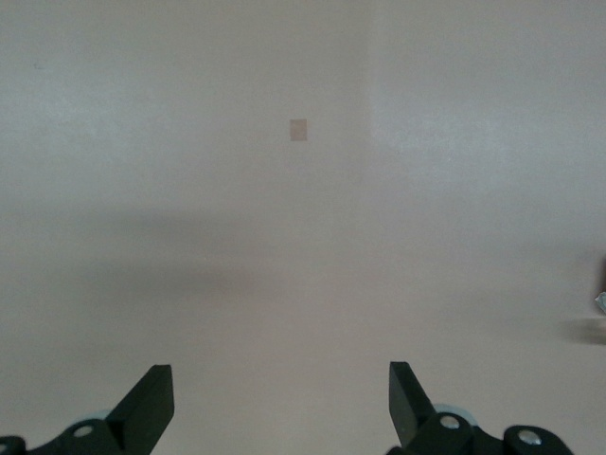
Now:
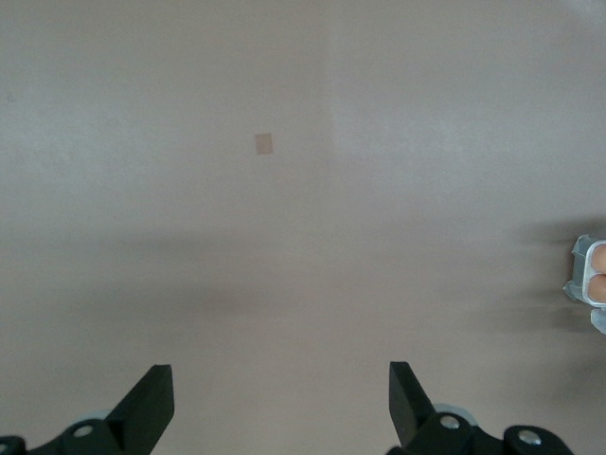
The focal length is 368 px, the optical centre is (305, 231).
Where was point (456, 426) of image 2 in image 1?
on the gripper
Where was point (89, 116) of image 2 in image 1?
[118, 89]
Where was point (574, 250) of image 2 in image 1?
out of view
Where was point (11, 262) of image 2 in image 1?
[31, 235]
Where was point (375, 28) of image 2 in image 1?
[424, 15]
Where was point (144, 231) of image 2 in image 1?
[168, 213]
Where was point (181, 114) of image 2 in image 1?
[214, 93]
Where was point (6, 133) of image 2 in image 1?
[31, 101]
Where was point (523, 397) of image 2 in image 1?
[540, 405]
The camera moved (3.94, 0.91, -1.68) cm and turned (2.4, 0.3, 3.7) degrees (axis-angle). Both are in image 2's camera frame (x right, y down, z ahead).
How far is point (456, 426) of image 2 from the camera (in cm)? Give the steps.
In image 1: it moves with the camera, so can't triangulate
Estimated depth: about 10.1 cm
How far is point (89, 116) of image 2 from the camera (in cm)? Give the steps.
In image 1: (118, 89)
Lens distortion: small
Corrected for the turn = (118, 89) rotated by (-2.4, -0.3, -3.7) degrees = (110, 118)
Disparity in x = 110 - 89 = 21 px
Pixels from centre = 110 - 305 = -195 px
Depth = (focal length * move right - pixels from centre * move ahead) / disparity = (368 * 3.94 - (-195) * (-1.68)) / 21 = (1449.92 - 327.6) / 21 = 1122.32 / 21 = 53.4 cm
